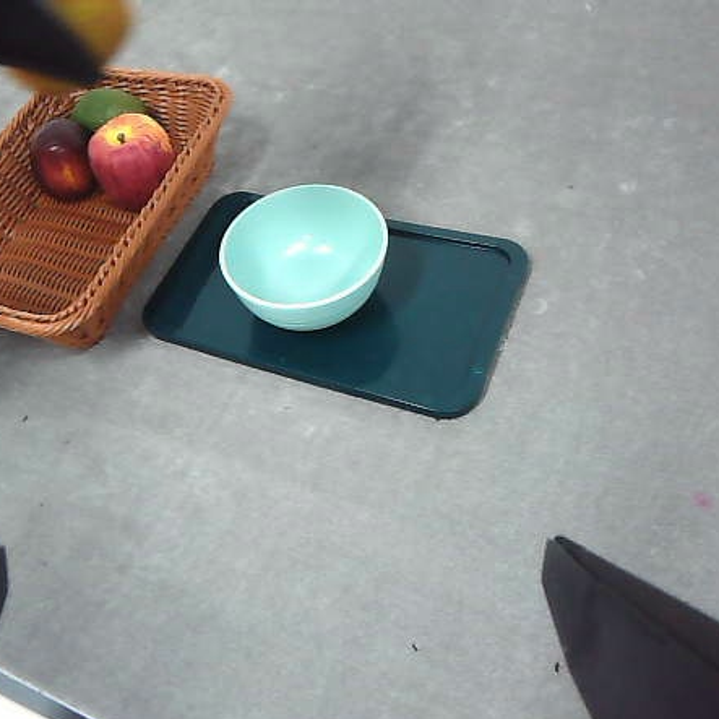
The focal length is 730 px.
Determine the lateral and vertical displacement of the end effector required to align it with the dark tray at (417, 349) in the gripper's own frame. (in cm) right by 10.1 cm, down by 9.0 cm
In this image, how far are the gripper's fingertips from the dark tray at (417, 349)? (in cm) 40.9 cm
